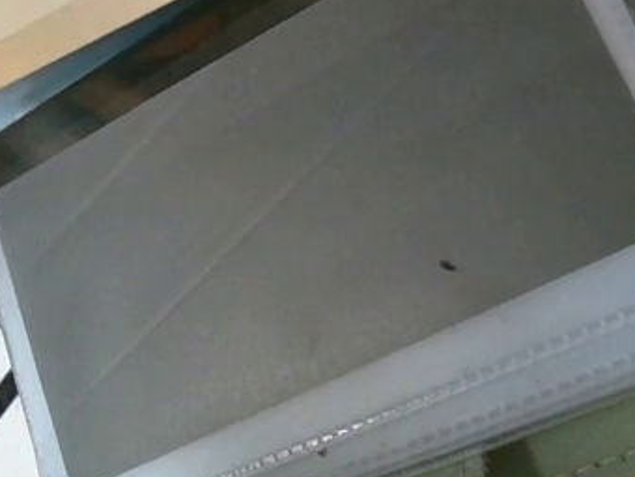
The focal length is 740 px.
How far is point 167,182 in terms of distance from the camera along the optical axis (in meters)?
0.104

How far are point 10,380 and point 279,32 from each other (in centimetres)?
7.1

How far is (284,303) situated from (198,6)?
0.044 meters

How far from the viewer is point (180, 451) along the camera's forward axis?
9.8 centimetres

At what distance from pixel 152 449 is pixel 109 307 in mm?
21

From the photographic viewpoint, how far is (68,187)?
0.111 m

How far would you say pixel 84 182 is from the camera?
0.110m

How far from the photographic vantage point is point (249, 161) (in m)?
0.099

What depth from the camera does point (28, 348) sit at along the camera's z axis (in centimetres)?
11.1

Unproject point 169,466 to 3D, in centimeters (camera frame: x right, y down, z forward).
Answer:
(-2.0, 3.0, 9.9)

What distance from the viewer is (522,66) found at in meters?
0.085

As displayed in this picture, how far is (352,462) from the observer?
89 mm

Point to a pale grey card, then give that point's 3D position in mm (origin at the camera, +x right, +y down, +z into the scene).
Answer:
[338, 223], at (3, -2, 93)

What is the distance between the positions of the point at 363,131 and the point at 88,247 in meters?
0.044

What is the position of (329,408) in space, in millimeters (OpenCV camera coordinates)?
(2, 21, 90)
